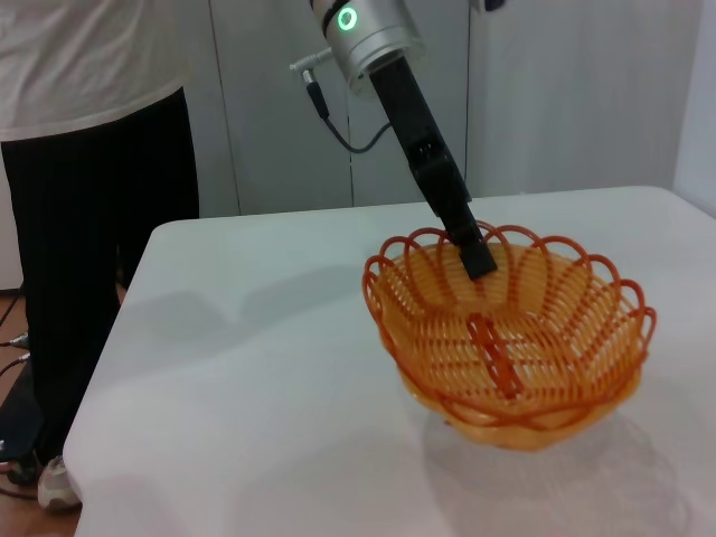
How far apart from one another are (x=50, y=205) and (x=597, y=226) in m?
0.807

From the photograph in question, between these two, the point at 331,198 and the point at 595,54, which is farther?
the point at 331,198

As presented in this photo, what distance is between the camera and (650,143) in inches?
35.93

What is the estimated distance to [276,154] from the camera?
2064 mm

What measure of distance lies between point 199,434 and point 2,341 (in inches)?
73.10

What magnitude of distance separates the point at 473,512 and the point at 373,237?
0.389 m

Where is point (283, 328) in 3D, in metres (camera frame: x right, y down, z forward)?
(-0.071, 0.050, 0.583)

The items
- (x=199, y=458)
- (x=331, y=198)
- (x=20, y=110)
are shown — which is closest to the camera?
(x=199, y=458)

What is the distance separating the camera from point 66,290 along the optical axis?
1163mm

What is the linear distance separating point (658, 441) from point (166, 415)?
1.096ft

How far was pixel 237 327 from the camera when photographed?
0.587 metres

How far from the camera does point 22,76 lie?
0.905 meters

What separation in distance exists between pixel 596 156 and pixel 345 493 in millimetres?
822

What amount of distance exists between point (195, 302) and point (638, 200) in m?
0.524

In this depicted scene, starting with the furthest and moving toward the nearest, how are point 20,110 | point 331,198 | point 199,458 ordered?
1. point 331,198
2. point 20,110
3. point 199,458

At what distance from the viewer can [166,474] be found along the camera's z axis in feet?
1.419

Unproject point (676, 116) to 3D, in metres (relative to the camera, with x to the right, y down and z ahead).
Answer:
(0.382, -0.190, 0.842)

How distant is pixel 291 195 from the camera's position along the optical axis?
6.980 ft

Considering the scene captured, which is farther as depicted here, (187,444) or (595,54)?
(595,54)

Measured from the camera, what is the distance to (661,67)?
870 mm

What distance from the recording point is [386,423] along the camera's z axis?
468 mm

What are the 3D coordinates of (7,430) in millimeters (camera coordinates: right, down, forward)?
(-798, 356, 1524)

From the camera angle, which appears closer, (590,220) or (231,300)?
(231,300)
